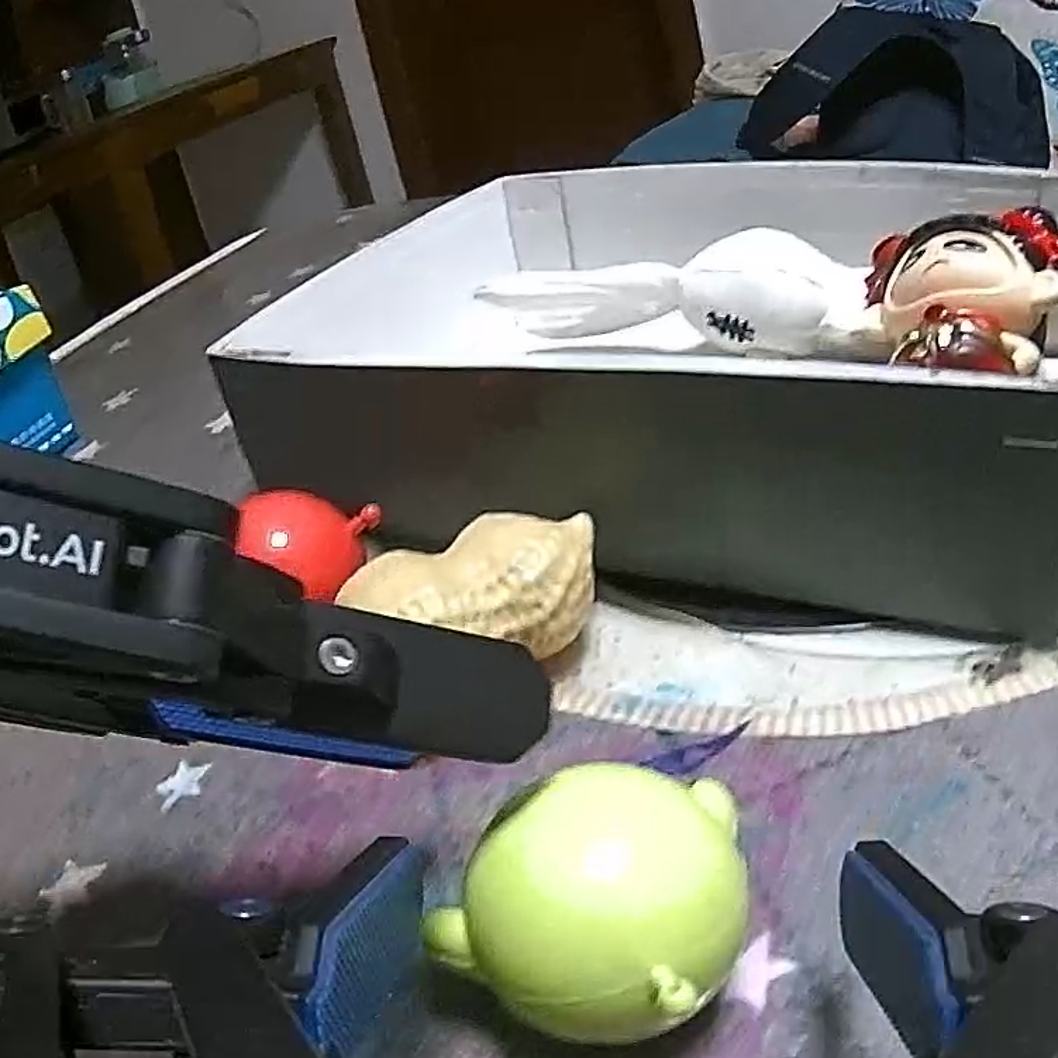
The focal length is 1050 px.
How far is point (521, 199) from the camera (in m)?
0.455
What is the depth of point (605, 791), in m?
0.166
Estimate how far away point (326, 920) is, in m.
0.103
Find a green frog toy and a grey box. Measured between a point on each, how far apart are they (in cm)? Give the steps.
Green frog toy: pixel (600, 919), depth ≈ 15.1 cm
Grey box: pixel (929, 499), depth ≈ 24.0 cm
Difference in the image plane ≈ 10.4 cm
Depth difference = 24.0 - 15.1 = 8.9 cm
Straight-line distance = sqrt(difference in the image plane^2 + depth difference^2) = sqrt(10.4^2 + 8.9^2) = 13.7 cm
